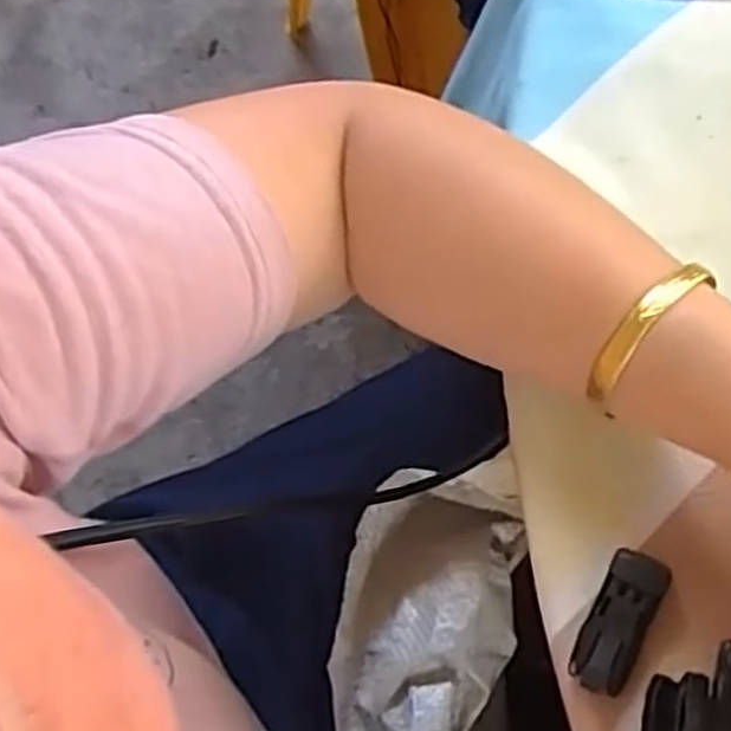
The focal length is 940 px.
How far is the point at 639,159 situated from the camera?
14.58 inches

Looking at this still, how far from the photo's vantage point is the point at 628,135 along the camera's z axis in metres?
0.375

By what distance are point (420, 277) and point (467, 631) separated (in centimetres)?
26.0

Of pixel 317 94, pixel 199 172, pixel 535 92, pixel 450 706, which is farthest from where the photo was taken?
pixel 450 706

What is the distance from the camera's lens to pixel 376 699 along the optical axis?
53.6 cm

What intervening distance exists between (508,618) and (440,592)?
4.3 cm

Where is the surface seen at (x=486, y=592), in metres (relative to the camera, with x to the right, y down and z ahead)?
(0.070, 0.131, 0.536)

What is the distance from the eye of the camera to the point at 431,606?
1.804 ft

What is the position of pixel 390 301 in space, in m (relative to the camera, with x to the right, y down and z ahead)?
(0.010, -0.024, 0.353)

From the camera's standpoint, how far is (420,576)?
1.868 ft

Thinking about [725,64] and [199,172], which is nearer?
[199,172]

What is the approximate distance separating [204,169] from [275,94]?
5.9 cm

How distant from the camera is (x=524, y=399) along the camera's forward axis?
33.3cm

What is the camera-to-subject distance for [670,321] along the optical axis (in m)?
0.281

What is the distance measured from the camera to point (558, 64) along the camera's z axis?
397mm

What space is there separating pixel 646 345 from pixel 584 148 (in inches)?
4.96

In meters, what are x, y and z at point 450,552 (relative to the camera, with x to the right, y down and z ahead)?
(0.052, 0.114, 0.564)

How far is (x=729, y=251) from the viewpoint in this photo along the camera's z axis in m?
0.349

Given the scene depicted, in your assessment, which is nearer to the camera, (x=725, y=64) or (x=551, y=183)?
(x=551, y=183)

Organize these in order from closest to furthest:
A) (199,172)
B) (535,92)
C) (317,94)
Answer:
(199,172) < (317,94) < (535,92)

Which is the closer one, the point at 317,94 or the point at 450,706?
the point at 317,94

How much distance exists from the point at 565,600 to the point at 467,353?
0.095m

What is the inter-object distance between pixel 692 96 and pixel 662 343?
0.486 feet
